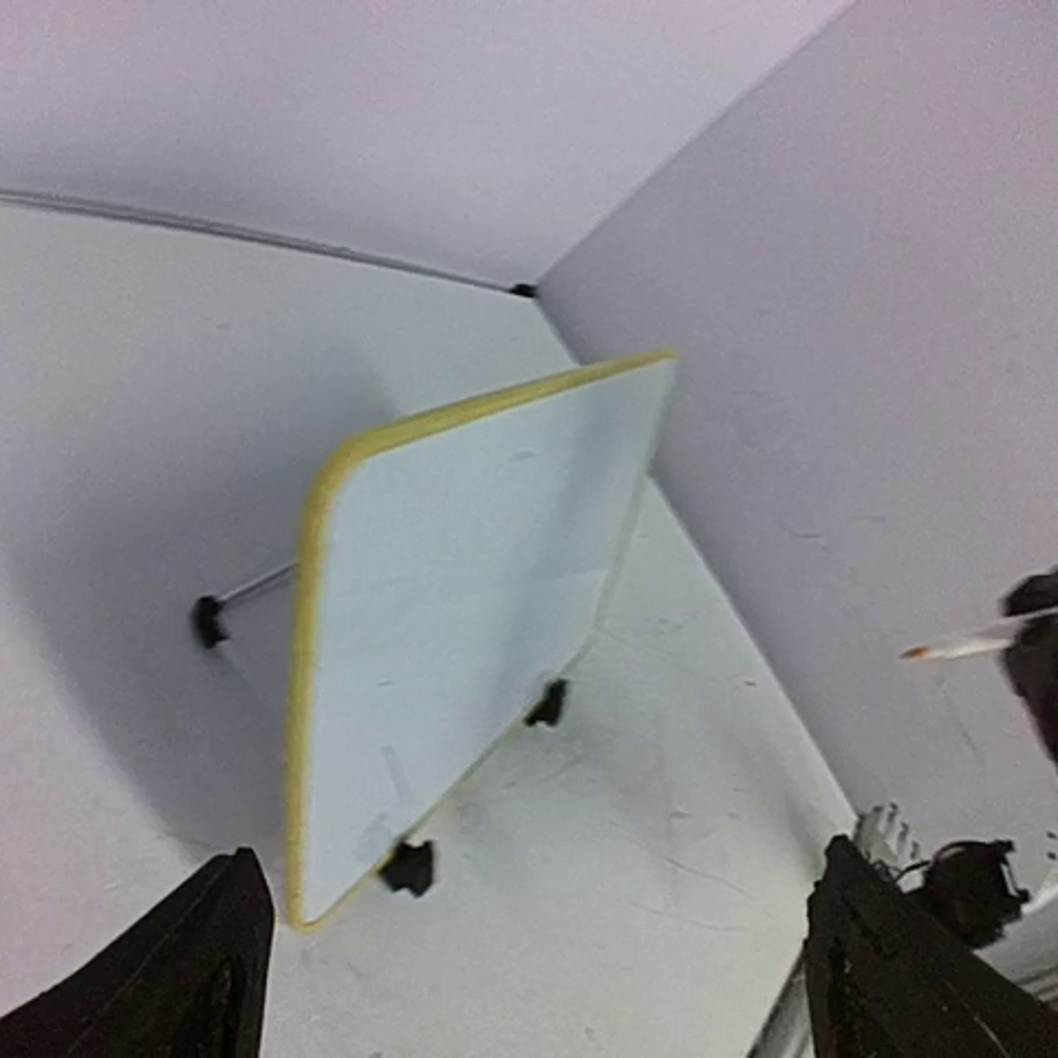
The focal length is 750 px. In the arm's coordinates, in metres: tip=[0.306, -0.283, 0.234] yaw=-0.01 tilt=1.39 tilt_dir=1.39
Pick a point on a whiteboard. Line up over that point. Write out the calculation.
Whiteboard: at (466, 523)
Where the gripper would land: (112, 1014)
Gap right in the image ≈ 0.023 m
Gap up in the image ≈ 0.155 m
Image right, in the arm's axes = (cos(yaw), sin(yaw)) = (cos(-0.01), sin(-0.01)) = (1.000, -0.010)
Image up, in the arm's axes = (-sin(yaw), cos(yaw)) = (0.010, 1.000)
Move = gap right × image right + gap up × image up = 0.023 × (1.000, -0.010) + 0.155 × (0.010, 1.000) = (0.025, 0.155) m
New position = tip + move = (0.306, -0.283) + (0.025, 0.155) = (0.331, -0.128) m
Distance to move = √(0.025² + 0.155²) = 0.157 m
Lined up already (within 0.02 m)? 0.157 ≥ 0.02, so no
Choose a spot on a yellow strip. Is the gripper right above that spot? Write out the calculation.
Yellow strip: at (452, 417)
Where the gripper would land: (112, 1014)
Gap right in the image ≈ -0.009 m (as if seen from straight overhead; perspective puts the point's pixel right of the landing spot)
Gap up in the image ≈ 0.147 m
Image right, in the arm's axes = (cos(yaw), sin(yaw)) = (cos(-0.01), sin(-0.01)) = (1.000, -0.010)
Image up, in the arm's axes = (-sin(yaw), cos(yaw)) = (0.010, 1.000)
Move = gap right × image right + gap up × image up = -0.009 × (1.000, -0.010) + 0.147 × (0.010, 1.000) = (-0.008, 0.147) m
New position = tip + move = (0.306, -0.283) + (-0.008, 0.147) = (0.298, -0.136) m
Distance to move = √((-0.008)² + 0.147²) = 0.147 m
Lined up (within 0.02 m)? 0.147 ≥ 0.02, so no
